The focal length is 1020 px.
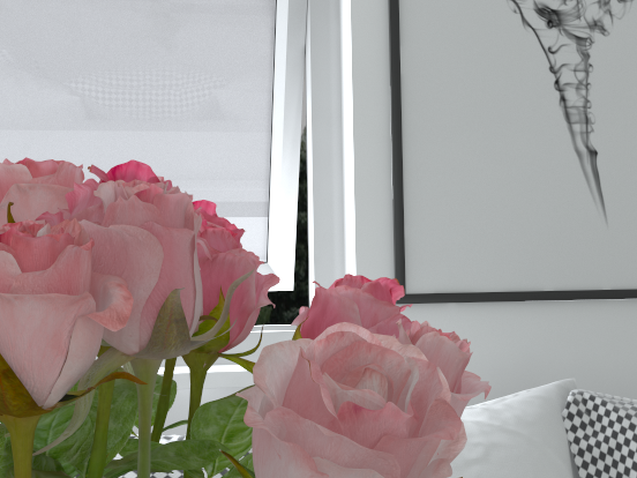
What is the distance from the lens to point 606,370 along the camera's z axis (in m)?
2.08

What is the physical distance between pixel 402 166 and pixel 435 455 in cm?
178

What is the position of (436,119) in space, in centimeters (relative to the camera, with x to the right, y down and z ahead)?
(24, -24, 206)

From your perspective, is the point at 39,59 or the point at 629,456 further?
the point at 39,59

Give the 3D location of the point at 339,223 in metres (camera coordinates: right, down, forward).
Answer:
(0.05, -0.03, 2.17)

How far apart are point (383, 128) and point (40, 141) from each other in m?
0.79

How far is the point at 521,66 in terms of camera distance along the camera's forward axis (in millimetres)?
2089

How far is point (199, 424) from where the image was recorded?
1.56ft

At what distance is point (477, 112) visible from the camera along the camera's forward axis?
2.07 meters

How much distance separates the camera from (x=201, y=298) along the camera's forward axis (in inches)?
14.3

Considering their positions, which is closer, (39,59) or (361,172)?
(361,172)

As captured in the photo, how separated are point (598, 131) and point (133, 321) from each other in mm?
1886

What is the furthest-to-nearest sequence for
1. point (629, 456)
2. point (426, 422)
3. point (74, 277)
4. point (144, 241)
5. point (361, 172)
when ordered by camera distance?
point (361, 172)
point (629, 456)
point (144, 241)
point (74, 277)
point (426, 422)

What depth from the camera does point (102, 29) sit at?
222 cm

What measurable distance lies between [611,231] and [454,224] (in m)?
0.34

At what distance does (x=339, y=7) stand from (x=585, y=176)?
2.08 feet

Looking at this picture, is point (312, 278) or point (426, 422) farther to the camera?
point (312, 278)

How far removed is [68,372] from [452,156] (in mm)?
1788

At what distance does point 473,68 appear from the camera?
6.80 feet

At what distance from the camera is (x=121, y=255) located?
35 centimetres

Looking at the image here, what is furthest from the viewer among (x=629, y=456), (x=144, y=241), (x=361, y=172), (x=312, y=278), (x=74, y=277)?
(x=312, y=278)

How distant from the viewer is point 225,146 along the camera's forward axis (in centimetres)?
238

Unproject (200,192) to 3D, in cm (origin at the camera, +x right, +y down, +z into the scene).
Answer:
(-28, -11, 242)
